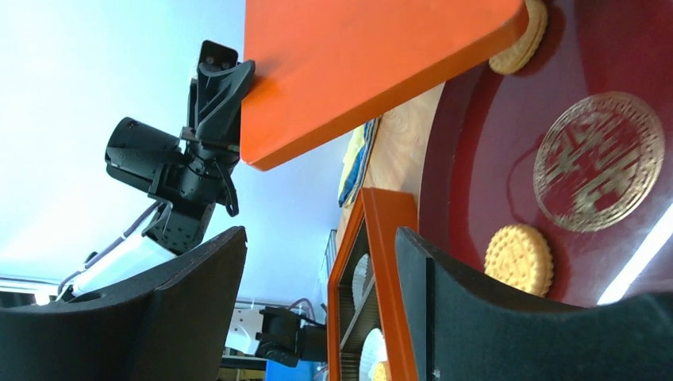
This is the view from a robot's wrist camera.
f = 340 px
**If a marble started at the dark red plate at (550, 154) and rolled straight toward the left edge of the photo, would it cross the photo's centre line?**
Yes.

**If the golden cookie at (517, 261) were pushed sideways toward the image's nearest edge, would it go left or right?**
Right.

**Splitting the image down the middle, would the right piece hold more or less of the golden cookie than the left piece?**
More.

